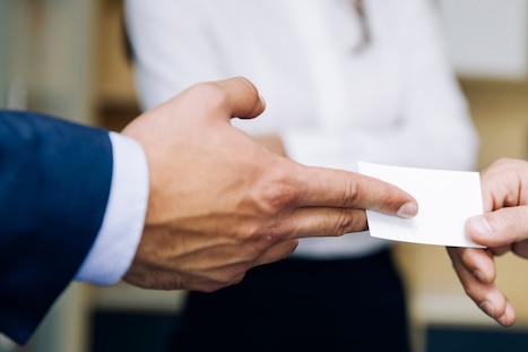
From the look of it, the white shirt cuff at (x=120, y=215) is 0.78m from the camera.
